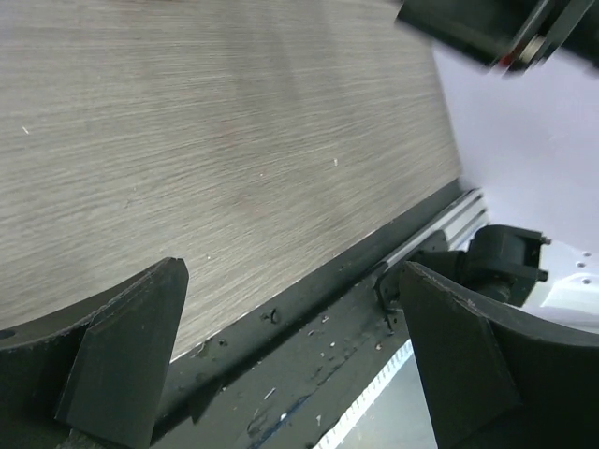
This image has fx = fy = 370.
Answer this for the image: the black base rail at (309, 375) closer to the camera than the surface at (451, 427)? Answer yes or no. no
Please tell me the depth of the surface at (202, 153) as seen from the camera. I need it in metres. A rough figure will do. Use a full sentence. The range from the camera to the surface at (202, 153) is 0.30 metres.
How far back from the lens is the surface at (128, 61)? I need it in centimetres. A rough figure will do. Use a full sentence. The depth of the surface at (128, 61) is 26 centimetres.
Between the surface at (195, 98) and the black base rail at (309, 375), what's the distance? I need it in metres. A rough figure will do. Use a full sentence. The distance separating the surface at (195, 98) and the black base rail at (309, 375) is roughly 0.27 metres.
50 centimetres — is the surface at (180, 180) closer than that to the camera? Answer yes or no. yes
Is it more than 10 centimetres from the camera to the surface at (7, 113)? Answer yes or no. yes
